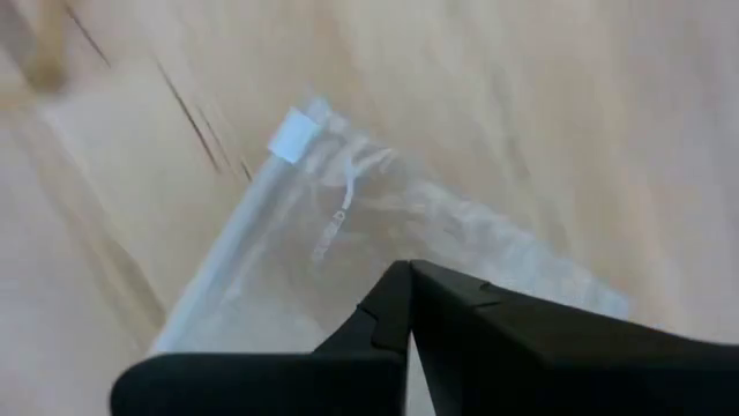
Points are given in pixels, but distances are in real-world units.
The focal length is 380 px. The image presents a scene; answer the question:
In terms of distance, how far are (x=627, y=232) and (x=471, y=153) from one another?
0.073 metres

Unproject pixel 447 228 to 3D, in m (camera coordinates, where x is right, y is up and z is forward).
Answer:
(0.026, -0.006, 0.129)

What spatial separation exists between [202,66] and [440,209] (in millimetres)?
86

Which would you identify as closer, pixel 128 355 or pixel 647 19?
pixel 128 355

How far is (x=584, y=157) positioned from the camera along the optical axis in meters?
0.136

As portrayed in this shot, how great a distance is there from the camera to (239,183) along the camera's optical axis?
0.373 ft

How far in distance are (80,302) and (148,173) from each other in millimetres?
43

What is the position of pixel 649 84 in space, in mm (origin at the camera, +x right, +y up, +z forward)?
(104, 47, 138)

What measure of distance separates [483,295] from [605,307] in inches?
4.18

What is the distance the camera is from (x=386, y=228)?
12.4 centimetres

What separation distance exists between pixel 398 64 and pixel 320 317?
8.6 cm

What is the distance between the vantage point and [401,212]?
0.409 feet

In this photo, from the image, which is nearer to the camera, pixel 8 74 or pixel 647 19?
pixel 8 74

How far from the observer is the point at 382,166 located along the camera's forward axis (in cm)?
12.2

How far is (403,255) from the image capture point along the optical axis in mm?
126

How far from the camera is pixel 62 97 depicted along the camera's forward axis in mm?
102

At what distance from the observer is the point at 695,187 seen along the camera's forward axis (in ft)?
0.483

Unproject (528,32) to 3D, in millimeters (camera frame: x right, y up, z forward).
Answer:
(53, 61, 126)

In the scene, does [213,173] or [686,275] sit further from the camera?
[686,275]

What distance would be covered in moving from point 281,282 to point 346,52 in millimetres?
75

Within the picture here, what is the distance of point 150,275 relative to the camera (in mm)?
112
